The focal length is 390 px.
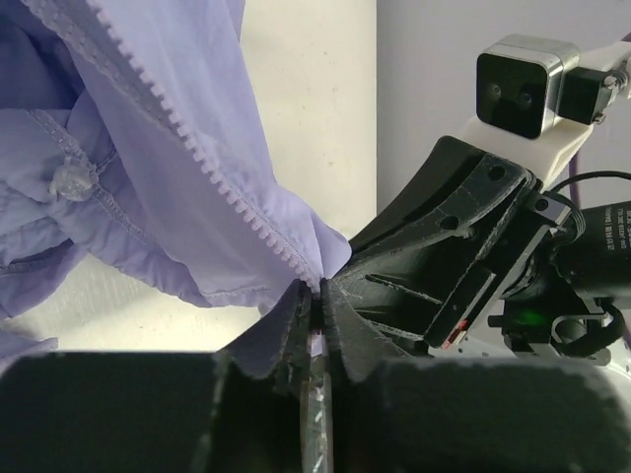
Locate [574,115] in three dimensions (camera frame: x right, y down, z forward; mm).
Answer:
(129, -62, 191)

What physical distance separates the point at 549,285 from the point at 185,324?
262 millimetres

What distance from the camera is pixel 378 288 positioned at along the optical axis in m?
0.189

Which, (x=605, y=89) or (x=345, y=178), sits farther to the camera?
(x=345, y=178)

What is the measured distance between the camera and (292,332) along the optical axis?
0.300ft

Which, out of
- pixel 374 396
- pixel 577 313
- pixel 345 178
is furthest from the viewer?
pixel 345 178

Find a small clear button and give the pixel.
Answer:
(72, 181)

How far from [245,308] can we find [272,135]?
0.556 ft

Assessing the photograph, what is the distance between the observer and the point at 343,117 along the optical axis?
0.533 m

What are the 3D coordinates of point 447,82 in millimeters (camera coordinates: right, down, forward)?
(221, -266, 646)

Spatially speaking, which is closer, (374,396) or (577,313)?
(374,396)

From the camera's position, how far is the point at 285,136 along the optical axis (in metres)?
0.400

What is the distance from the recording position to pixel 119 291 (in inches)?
9.41

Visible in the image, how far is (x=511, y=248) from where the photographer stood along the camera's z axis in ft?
0.633

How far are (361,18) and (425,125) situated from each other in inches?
8.44

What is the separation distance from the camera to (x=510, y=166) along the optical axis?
0.183 meters

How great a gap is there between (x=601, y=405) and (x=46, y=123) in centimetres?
18.2

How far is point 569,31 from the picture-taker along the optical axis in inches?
22.10
